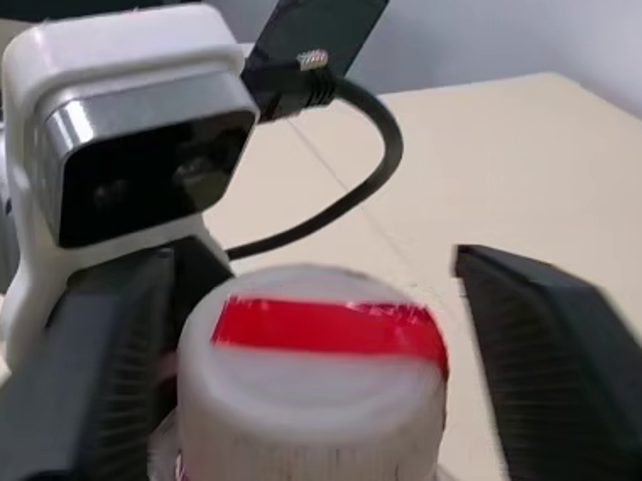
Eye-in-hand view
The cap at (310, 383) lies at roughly 84 millimetres from the camera.
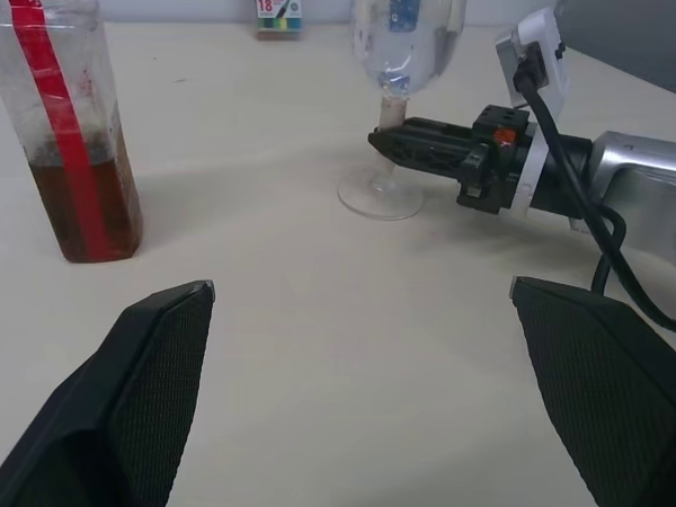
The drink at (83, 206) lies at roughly 239 millimetres from the camera.
